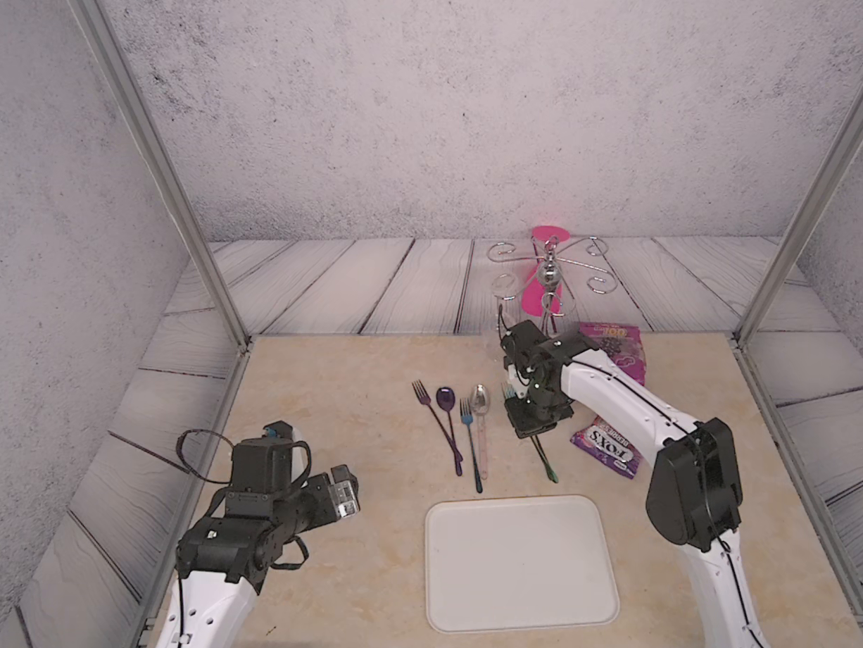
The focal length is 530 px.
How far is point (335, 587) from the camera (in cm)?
87.1
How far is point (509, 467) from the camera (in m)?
1.014
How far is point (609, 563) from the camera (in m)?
0.878
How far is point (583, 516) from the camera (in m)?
0.934
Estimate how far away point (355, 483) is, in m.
0.757
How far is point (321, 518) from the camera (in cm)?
68.4
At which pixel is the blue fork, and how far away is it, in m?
(466, 405), 1.100 m
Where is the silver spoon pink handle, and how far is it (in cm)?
(479, 399), 109.3 cm
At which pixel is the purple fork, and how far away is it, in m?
(419, 389), 1.129 m
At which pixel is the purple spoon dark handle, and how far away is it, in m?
(445, 396), 1.109 m
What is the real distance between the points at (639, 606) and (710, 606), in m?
0.235
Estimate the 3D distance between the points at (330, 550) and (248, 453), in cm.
40.0
